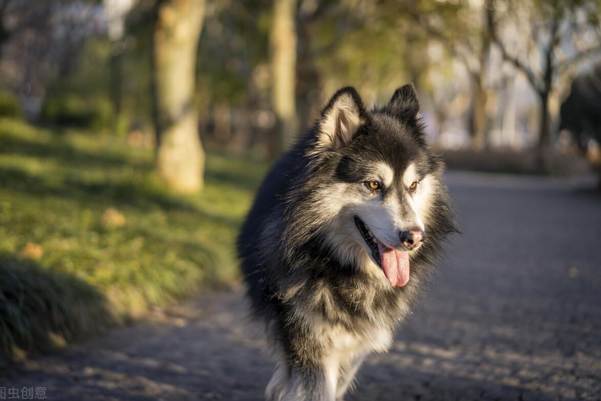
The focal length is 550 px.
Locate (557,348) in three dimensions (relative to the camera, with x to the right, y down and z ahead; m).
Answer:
(2.32, 1.34, 4.99)

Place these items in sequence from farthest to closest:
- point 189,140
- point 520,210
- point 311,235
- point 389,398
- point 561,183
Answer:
point 561,183
point 520,210
point 189,140
point 389,398
point 311,235

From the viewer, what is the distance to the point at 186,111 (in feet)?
32.3

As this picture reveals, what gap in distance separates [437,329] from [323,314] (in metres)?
2.81

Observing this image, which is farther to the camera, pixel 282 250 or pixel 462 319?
pixel 462 319

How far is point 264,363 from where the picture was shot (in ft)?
15.6

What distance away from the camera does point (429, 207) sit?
11.3 ft

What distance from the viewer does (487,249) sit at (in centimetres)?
987

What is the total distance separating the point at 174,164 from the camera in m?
9.79

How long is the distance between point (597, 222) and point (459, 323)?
837 centimetres

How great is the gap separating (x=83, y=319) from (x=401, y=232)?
10.7 feet

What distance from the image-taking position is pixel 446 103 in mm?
51440

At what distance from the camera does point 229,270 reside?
743 cm

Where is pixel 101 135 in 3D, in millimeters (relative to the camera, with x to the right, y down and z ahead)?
(-5276, -1727, 14576)

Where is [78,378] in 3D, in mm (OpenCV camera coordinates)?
(-1689, 1352, 4196)

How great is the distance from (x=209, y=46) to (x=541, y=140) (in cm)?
1557

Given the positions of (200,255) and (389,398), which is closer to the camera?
(389,398)

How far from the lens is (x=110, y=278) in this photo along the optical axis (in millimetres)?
5572

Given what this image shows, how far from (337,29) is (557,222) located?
12.1 m

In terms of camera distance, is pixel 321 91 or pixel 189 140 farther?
pixel 321 91

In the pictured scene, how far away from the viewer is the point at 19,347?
440 centimetres

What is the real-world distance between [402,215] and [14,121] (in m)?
12.4

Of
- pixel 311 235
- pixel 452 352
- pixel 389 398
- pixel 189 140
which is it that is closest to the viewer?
pixel 311 235
